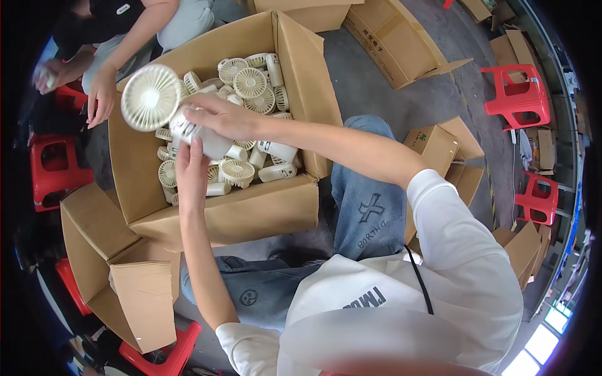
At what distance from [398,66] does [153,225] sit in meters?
0.905

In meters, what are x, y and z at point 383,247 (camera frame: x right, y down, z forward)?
(0.160, 0.119, 0.361)

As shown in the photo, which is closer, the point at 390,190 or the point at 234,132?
the point at 234,132

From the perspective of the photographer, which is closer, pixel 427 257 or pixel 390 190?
pixel 427 257

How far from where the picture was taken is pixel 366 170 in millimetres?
278

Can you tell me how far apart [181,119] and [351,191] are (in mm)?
310

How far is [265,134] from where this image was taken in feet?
0.824

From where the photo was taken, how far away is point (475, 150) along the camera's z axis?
462mm

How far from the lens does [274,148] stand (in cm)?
49.3

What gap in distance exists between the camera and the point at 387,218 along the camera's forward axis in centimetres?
34.2

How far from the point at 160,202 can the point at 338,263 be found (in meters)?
0.553

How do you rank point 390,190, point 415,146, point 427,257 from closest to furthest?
1. point 427,257
2. point 390,190
3. point 415,146

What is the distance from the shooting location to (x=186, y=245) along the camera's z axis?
0.839 ft

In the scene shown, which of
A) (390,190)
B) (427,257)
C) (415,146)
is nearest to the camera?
(427,257)

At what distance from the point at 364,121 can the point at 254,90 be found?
0.296m

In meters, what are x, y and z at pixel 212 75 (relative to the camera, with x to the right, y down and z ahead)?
(-0.288, -0.355, 0.471)

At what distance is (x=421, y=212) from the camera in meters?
0.231

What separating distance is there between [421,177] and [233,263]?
16.57 inches

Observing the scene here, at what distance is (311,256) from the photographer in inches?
26.11

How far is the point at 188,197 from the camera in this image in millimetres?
247

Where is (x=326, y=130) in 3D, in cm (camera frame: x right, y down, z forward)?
(2.9, -8.0, 25.1)

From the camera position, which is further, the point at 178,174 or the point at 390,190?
the point at 390,190

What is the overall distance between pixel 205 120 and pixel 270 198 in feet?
0.725
